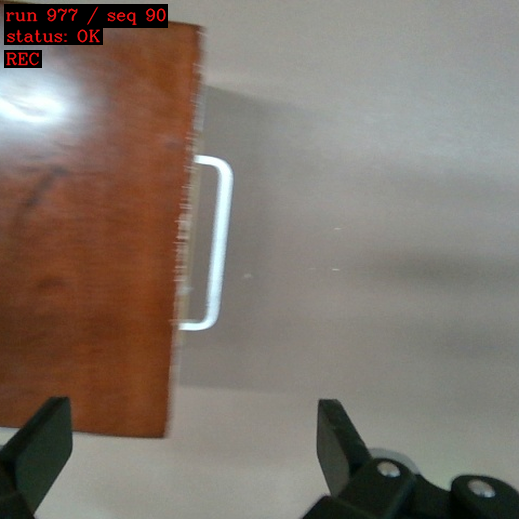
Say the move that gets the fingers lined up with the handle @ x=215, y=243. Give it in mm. 3 millimeters to the right; 55 millimeters up.
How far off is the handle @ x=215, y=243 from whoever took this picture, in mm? About 549 millimeters.
